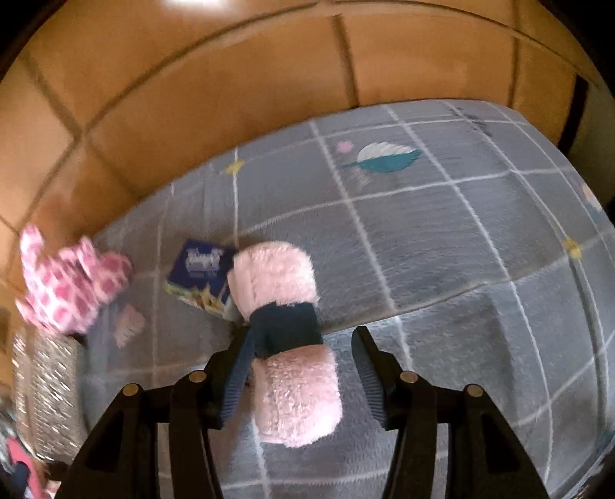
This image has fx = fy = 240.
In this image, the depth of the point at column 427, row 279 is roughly 14.7 centimeters.
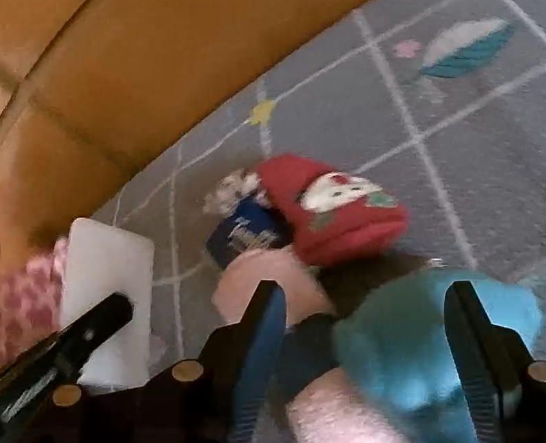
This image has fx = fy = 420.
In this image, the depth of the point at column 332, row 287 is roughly 23.0 centimeters.
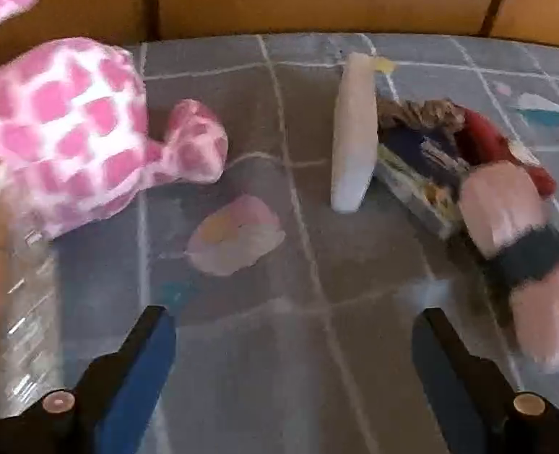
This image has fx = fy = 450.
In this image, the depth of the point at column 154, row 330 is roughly 10.3 centimeters.
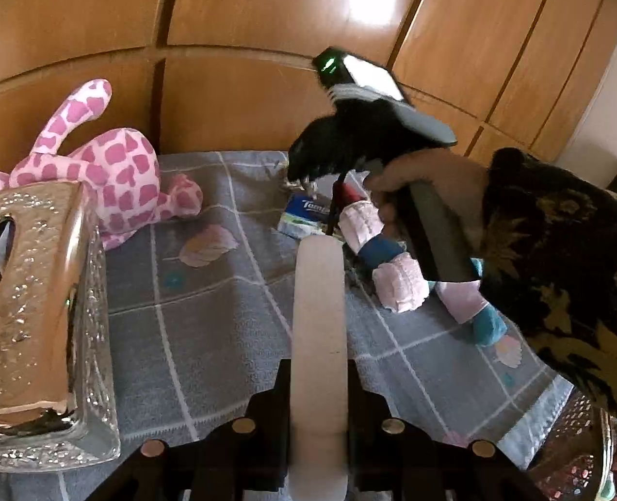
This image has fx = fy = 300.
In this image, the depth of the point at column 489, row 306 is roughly 26.7 centimeters.
